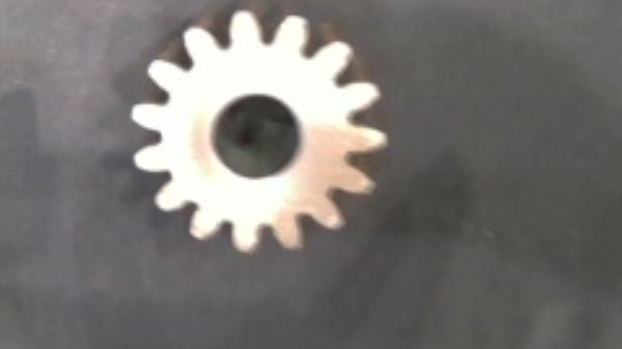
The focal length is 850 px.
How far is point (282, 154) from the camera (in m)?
0.14
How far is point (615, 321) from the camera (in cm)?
17.4
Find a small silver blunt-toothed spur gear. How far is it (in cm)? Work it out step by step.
Pixel: (258, 131)
Opposite edges: (252, 16), (264, 227)
Span in pixels = sqrt((264 - 252)^2 + (227 - 16)^2) = 211 px
Actual span ≈ 3.5 cm
Depth = focal length * actual span / span in pixels = 850 * 3.5 / 211 = 14.1 cm
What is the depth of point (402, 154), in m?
0.16
